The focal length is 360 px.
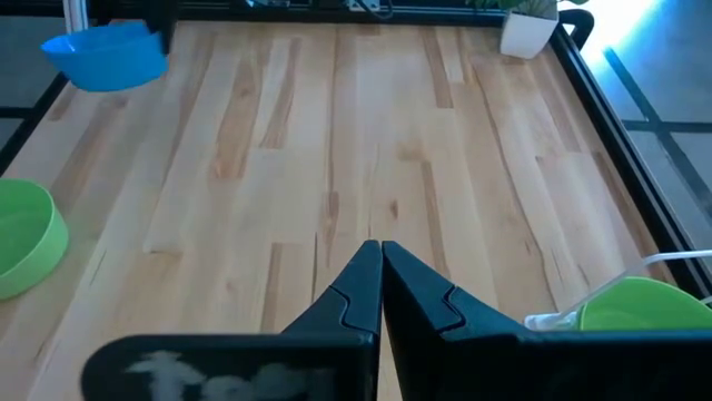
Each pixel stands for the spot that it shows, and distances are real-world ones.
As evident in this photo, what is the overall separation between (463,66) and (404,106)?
0.439ft

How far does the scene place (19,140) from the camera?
1.429 feet

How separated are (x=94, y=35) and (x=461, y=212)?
1.515 ft

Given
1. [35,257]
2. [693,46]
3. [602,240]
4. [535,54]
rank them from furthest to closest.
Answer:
1. [693,46]
2. [535,54]
3. [602,240]
4. [35,257]

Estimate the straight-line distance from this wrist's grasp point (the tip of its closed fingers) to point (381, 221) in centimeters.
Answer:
27.8

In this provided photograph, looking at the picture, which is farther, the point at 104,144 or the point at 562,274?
the point at 104,144

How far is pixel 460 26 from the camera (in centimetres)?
60.8

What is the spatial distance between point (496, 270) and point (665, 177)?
166.6cm

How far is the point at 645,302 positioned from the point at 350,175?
294 mm

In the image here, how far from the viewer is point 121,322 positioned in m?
0.319

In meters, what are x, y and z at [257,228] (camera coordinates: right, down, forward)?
(-0.100, 0.030, 0.377)

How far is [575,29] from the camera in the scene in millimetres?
580

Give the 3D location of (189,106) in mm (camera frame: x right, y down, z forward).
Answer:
(-218, -124, 478)

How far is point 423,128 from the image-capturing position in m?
0.467

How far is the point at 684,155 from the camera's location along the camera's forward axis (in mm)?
1595

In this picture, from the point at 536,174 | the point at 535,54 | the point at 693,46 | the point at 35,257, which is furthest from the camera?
the point at 693,46

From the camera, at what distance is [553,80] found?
20.94 inches

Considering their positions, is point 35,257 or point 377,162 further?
point 377,162

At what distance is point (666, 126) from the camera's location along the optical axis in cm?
169.9

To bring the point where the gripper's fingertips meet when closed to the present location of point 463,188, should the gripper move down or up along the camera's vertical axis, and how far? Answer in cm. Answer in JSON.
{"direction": "up", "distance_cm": 3.1}

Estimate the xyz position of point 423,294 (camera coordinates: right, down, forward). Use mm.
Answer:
(14, 19, 72)

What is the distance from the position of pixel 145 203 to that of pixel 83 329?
13.4 cm

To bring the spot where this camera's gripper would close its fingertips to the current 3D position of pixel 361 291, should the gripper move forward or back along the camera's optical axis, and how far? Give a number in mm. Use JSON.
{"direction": "back", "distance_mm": 36}

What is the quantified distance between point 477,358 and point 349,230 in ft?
1.095

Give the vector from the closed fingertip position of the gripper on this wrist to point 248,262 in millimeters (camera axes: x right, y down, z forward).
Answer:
(-114, 43, 247)

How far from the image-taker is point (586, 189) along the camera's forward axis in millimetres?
417
